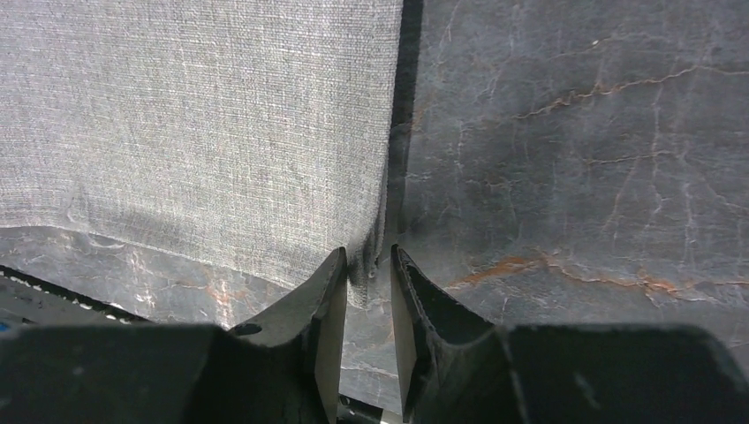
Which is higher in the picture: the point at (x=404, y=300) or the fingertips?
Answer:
the fingertips
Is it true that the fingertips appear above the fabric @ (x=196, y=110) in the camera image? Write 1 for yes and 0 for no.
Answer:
0
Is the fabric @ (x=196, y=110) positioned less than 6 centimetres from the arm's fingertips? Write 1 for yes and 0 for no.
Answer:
0
